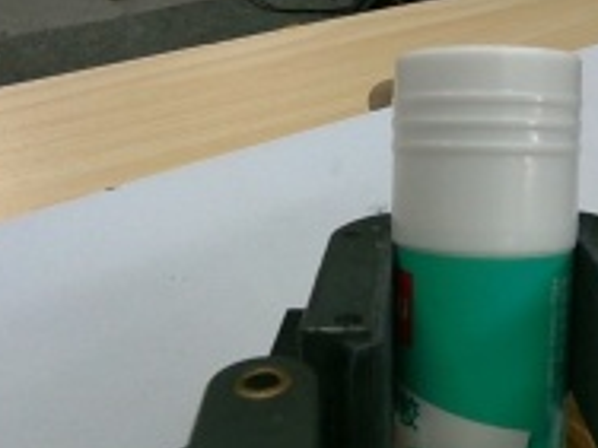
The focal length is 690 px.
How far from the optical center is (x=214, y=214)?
0.247 metres

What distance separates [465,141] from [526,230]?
1.2 centimetres

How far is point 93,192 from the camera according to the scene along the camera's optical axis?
27.6 centimetres

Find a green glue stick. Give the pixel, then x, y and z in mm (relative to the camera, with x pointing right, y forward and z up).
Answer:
[485, 319], at (21, 78, -11)

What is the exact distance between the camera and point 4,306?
216 mm

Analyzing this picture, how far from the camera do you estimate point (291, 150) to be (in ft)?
0.897

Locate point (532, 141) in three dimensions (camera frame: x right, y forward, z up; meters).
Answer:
(0.027, 0.075, 0.009)

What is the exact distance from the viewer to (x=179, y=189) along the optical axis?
0.254m

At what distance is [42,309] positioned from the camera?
21.5 cm

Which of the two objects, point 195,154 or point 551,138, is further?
point 195,154

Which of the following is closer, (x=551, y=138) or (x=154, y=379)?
(x=551, y=138)

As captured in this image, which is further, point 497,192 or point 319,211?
point 319,211

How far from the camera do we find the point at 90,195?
0.249 meters

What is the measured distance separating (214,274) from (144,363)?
0.037 meters

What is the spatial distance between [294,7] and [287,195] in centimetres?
149.1

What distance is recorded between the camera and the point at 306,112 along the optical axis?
1.060 feet

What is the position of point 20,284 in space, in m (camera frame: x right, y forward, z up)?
(-0.081, 0.221, -0.018)
